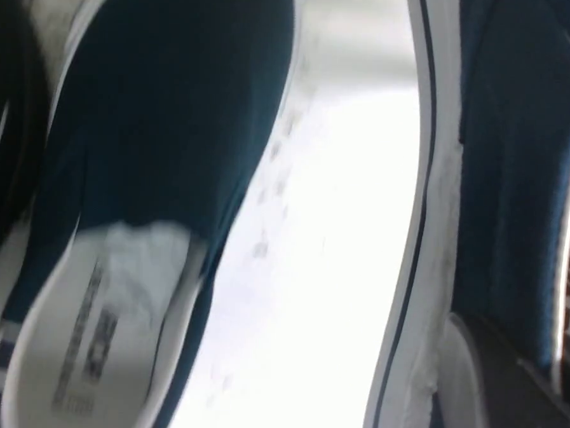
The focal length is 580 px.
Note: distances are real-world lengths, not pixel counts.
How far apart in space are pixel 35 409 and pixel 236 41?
0.17 metres

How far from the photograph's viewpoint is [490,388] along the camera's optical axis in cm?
8.6

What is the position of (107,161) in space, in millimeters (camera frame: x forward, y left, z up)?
(212, 66, 20)

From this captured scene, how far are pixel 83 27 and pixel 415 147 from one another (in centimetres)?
17.7

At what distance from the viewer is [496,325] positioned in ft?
0.33

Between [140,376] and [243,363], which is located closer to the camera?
[140,376]

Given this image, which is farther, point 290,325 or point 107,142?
point 290,325

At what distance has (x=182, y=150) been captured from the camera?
0.704 feet

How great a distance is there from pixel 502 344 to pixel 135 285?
0.588ft

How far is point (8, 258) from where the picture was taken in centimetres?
24.4

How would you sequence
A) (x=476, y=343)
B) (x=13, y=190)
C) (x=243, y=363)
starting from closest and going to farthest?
(x=476, y=343)
(x=13, y=190)
(x=243, y=363)

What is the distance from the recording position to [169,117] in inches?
8.45

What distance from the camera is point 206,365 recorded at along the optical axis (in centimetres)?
28.4

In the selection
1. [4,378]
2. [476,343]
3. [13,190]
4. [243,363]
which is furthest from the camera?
[243,363]

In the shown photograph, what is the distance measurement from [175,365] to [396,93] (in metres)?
0.18

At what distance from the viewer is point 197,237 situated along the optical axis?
0.705ft

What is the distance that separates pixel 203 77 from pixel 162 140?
0.099 ft

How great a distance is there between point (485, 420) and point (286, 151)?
8.74 inches

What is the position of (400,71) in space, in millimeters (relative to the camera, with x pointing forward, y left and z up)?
(309, -61, 75)

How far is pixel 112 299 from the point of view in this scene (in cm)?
24.8

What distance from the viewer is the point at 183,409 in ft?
0.92

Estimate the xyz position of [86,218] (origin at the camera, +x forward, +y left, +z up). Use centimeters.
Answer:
(20.8, 7.3, -0.2)

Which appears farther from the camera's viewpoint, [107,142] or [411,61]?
[411,61]
